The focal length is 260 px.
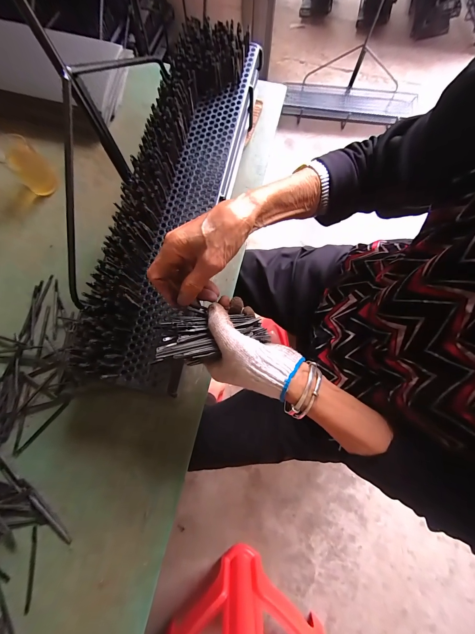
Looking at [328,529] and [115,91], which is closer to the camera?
[115,91]

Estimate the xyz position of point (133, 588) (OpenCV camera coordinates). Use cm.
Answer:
(-14.7, 38.3, 37.1)

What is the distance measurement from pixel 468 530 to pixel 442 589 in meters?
1.084

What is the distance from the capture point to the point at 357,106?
47.10 inches

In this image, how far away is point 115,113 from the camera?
1.812 ft

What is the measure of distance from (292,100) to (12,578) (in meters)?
1.727

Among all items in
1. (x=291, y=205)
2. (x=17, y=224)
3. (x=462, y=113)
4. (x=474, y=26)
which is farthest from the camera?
(x=474, y=26)

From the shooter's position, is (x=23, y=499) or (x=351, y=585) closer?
(x=23, y=499)

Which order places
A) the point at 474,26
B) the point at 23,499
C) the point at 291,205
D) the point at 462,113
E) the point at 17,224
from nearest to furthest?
the point at 462,113 → the point at 291,205 → the point at 23,499 → the point at 17,224 → the point at 474,26

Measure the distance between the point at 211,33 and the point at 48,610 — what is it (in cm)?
89.2

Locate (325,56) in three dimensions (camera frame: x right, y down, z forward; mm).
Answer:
(486, -1435, 1446)

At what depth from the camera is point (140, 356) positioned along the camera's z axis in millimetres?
354

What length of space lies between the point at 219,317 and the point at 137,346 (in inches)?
5.43

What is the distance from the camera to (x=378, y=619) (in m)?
0.875

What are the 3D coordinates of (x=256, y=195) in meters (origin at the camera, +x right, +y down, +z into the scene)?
(0.020, -0.127, 0.275)

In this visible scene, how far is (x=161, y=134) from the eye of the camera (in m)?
0.379

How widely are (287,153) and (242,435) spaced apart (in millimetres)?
1350

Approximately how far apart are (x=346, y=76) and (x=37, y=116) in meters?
1.440

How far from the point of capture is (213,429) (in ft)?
1.611

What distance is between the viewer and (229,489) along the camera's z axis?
903mm

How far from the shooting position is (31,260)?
0.485 metres

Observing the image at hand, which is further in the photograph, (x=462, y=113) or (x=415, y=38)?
(x=415, y=38)

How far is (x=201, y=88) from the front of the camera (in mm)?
427
